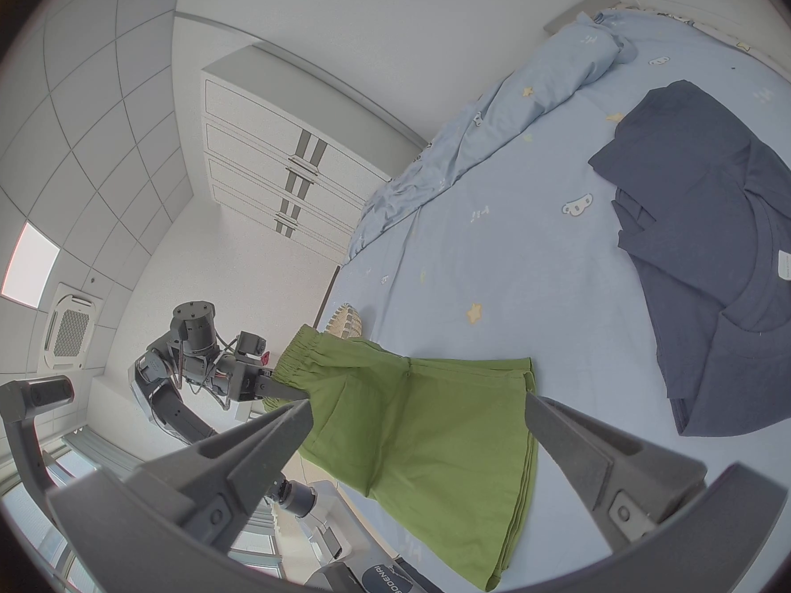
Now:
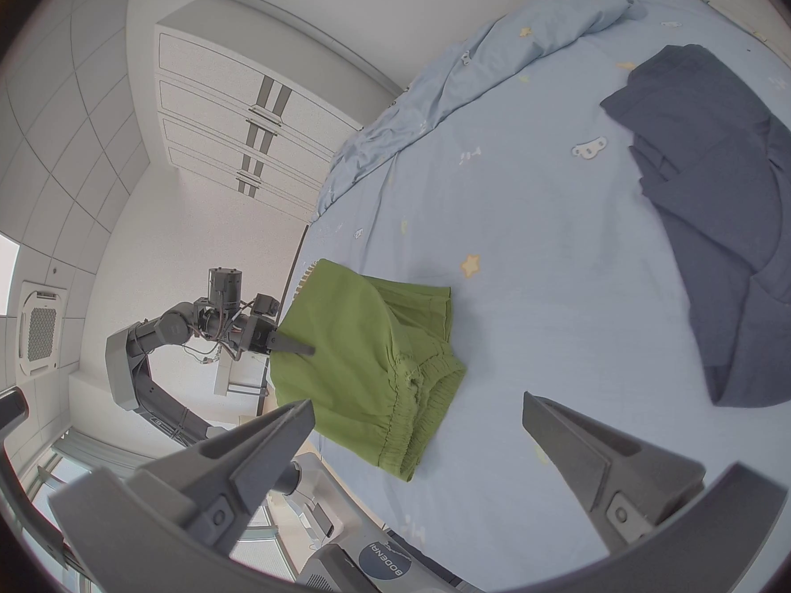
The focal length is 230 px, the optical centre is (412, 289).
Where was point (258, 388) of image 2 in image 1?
hidden
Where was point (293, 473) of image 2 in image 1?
[308, 497]
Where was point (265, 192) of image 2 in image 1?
[301, 234]
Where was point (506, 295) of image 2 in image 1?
[502, 340]
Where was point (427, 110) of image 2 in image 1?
[446, 169]
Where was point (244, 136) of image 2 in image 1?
[284, 182]
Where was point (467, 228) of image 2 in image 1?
[474, 280]
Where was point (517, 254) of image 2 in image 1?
[513, 304]
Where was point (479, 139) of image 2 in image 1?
[487, 198]
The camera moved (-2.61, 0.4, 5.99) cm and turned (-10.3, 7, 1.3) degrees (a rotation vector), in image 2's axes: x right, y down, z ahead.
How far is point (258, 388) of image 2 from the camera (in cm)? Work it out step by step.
In image 1: hidden, so can't triangulate
Estimated depth: about 292.9 cm
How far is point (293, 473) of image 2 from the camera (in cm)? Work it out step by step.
In image 1: (308, 497)
Lens distortion: too large to triangulate
Estimated depth: about 40.7 cm
